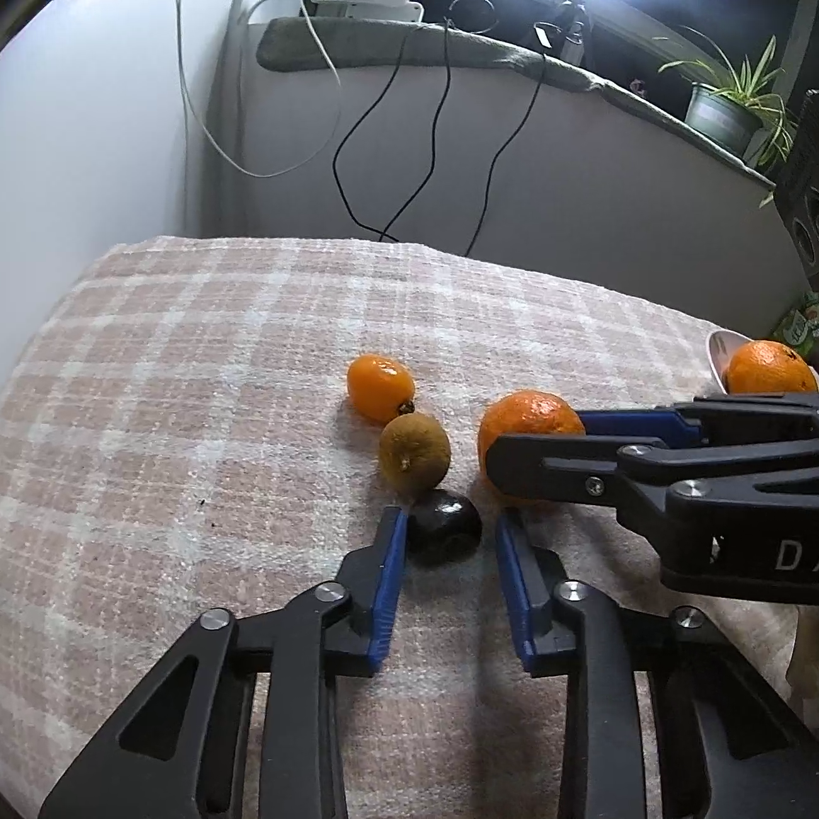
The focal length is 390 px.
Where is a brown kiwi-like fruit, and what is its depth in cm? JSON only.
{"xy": [415, 453], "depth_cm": 12.4}
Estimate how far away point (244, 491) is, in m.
0.12
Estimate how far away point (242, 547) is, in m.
0.11
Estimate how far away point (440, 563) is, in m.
0.12
